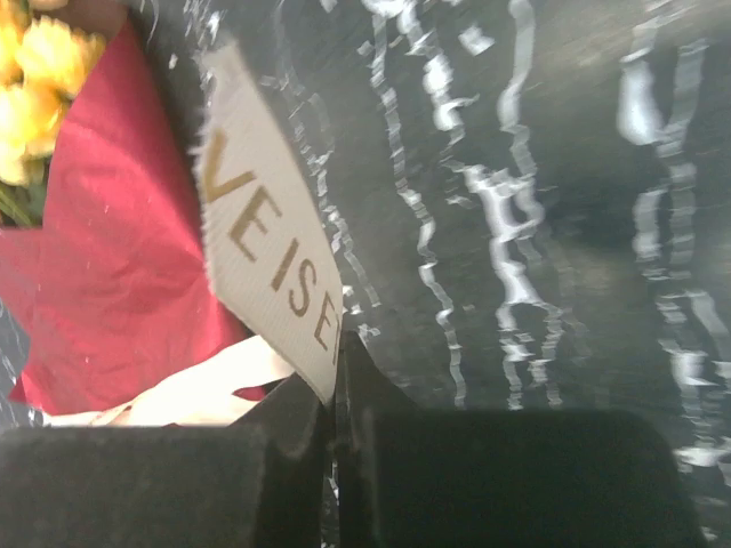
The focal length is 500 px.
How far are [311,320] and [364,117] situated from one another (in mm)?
151

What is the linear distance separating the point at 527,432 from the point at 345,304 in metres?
0.23

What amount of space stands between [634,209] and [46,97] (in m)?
0.29

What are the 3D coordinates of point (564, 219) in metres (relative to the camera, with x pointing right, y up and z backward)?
(0.078, 0.021, -0.198)

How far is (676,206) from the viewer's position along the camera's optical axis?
7.05 inches

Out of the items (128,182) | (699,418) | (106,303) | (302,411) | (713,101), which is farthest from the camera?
(106,303)

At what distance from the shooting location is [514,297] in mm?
219

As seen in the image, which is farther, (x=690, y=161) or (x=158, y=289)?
(x=158, y=289)

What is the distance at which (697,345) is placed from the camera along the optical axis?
0.19 metres

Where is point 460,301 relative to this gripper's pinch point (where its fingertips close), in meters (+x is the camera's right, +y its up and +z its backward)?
(0.058, 0.006, -0.083)

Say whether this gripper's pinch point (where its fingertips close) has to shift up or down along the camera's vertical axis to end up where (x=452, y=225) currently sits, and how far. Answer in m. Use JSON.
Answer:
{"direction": "up", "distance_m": 0.041}

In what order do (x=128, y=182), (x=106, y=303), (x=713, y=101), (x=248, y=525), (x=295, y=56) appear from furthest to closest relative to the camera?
(x=106, y=303) > (x=128, y=182) > (x=295, y=56) > (x=713, y=101) > (x=248, y=525)

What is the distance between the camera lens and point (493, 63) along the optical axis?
0.19m

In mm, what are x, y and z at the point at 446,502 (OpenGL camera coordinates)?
(5, -14, -31)

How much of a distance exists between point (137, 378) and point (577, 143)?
1.011ft

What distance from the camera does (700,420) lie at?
0.20 meters

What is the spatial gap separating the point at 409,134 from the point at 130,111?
14.3 centimetres

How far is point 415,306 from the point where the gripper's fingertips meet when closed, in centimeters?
10.3

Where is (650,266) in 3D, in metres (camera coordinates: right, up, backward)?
(0.107, 0.003, -0.189)

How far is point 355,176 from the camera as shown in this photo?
23.5 centimetres

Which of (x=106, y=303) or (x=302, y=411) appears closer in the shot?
(x=302, y=411)

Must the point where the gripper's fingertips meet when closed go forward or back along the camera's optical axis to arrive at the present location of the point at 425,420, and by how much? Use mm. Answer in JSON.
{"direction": "back", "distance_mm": 114}

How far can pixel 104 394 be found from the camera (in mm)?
363

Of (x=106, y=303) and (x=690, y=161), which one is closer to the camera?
(x=690, y=161)

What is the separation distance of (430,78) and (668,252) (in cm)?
11.3

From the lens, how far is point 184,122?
0.28 metres

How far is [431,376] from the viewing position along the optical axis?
25.4 cm
